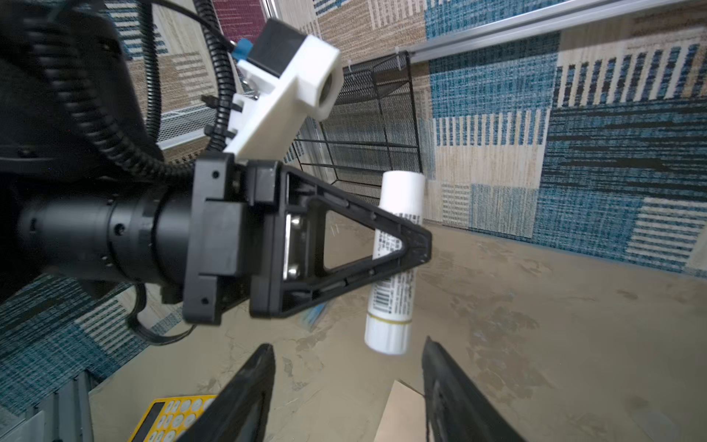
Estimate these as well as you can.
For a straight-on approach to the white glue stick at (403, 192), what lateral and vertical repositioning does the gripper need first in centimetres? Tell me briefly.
Shift 3.0cm right and 4.0cm up.
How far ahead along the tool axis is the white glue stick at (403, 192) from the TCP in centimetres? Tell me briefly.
The white glue stick at (403, 192): 6.1cm.
